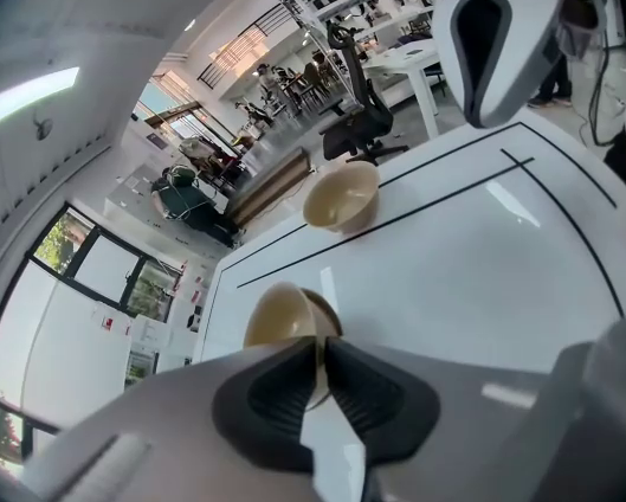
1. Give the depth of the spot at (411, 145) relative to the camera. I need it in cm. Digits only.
129.0
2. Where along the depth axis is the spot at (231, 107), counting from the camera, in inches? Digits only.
147.7
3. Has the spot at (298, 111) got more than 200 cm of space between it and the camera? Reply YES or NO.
YES.
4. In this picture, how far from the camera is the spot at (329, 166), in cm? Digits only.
200.1
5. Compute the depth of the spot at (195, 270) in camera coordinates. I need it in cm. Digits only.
234.3
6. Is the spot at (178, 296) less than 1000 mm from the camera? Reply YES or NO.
NO.
